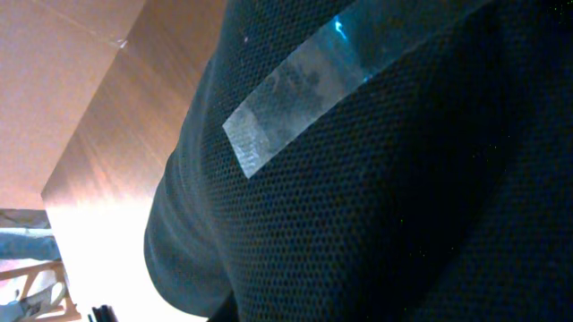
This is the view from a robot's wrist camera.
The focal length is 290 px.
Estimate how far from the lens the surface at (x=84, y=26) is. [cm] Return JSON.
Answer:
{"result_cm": 52.7}
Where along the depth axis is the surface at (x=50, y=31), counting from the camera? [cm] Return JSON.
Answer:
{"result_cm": 50.1}
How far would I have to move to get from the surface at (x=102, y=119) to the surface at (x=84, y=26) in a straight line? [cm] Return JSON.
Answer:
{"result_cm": 17.0}
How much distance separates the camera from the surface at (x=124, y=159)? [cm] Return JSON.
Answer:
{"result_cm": 48.6}
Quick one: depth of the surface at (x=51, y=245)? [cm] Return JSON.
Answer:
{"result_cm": 160.8}
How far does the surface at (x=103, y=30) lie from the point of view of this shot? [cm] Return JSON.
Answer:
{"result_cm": 54.9}
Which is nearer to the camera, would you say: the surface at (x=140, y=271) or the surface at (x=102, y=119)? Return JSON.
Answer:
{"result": "surface at (x=140, y=271)"}
